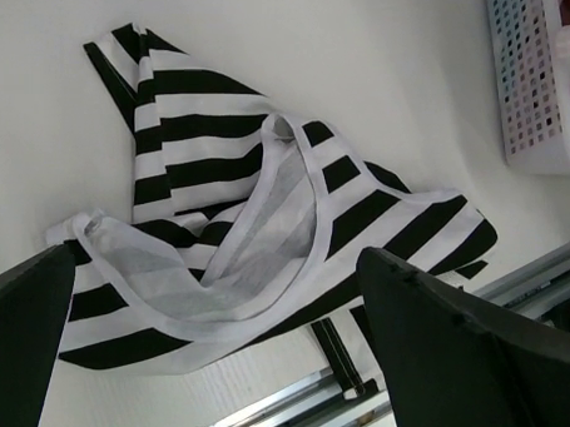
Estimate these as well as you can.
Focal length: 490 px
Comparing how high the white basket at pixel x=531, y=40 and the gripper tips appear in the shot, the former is higher.
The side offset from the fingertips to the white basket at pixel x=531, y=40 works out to 274mm to the right.
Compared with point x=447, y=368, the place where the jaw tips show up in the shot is higher.
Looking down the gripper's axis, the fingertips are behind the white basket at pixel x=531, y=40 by 309mm.
